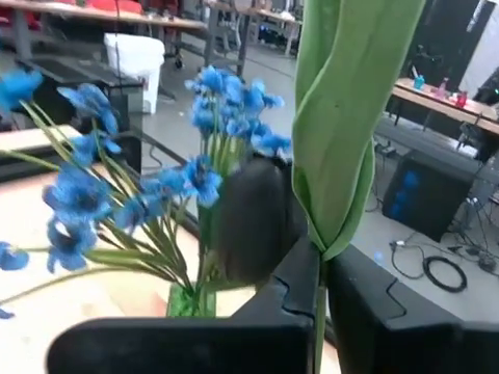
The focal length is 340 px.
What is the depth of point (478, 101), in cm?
249.4
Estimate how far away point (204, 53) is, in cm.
379.7
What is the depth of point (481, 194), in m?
2.309
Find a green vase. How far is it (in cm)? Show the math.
Position in the image: (185, 305)
Edges: (169, 300), (215, 301)
Span in pixels = sqrt((215 - 169)^2 + (301 - 300)^2) = 46 px
True span ≈ 5.0 cm
Distance = focal length * true span / span in pixels = 340 * 5.0 / 46 = 37.0 cm
